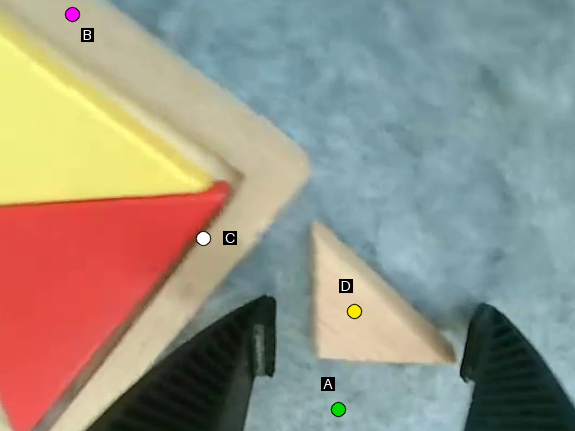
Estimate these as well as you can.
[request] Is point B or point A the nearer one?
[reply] point B
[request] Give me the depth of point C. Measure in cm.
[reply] around 10.6 cm
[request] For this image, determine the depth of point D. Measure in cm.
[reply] around 11.3 cm
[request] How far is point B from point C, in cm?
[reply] around 5.0 cm
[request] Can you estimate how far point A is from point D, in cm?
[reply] around 3.8 cm
